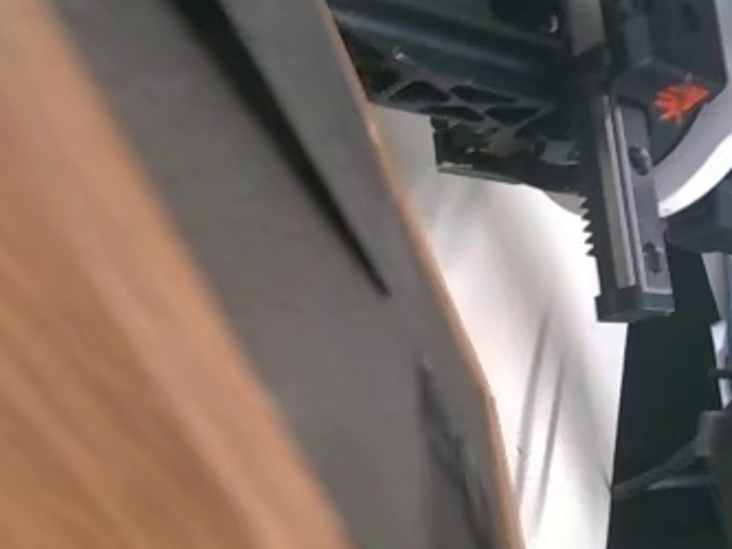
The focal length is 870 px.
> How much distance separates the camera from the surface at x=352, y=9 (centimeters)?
It's 14.8 centimetres away.
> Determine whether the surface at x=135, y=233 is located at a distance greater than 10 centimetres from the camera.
Nope.
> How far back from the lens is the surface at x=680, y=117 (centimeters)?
I'd estimate 16.9 centimetres.
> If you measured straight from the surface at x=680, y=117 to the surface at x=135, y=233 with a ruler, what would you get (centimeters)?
Straight line: 14.2 centimetres.
